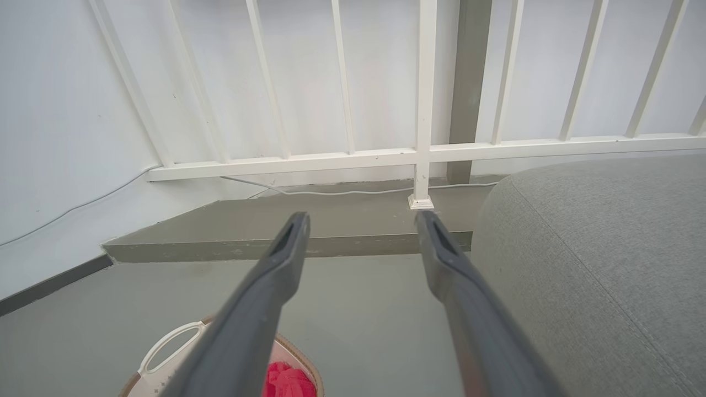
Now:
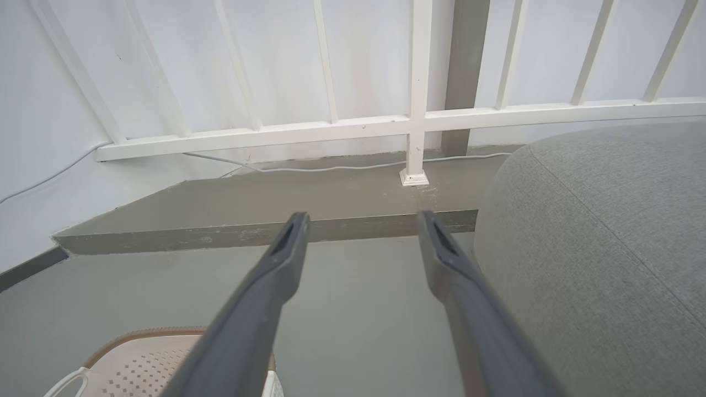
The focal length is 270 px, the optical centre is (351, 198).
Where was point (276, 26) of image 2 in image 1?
[304, 72]
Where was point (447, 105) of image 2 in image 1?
[450, 140]
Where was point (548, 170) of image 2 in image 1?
[522, 195]
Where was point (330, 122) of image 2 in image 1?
[347, 153]
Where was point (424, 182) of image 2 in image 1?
[430, 206]
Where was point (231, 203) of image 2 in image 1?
[258, 221]
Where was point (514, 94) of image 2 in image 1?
[508, 131]
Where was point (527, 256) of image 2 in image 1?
[506, 263]
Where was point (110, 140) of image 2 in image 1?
[161, 164]
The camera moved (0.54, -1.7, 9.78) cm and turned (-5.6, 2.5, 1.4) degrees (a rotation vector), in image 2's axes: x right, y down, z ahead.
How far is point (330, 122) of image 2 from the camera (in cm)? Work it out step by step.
In image 1: (347, 153)
Lens distortion: small
Corrected for the turn = (347, 153) rotated by (5.6, -2.5, -1.4) degrees = (334, 125)
Shift in x = 334 - 330 = 4 px, too small to triangulate
Depth by eye ≈ 67.1 cm
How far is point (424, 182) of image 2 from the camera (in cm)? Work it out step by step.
In image 1: (430, 206)
Lens distortion: small
Corrected for the turn = (430, 206) rotated by (5.6, -2.5, -1.4) degrees = (417, 178)
Shift in x = 417 - 424 = -7 px, too small to triangulate
Depth by eye ≈ 73.9 cm
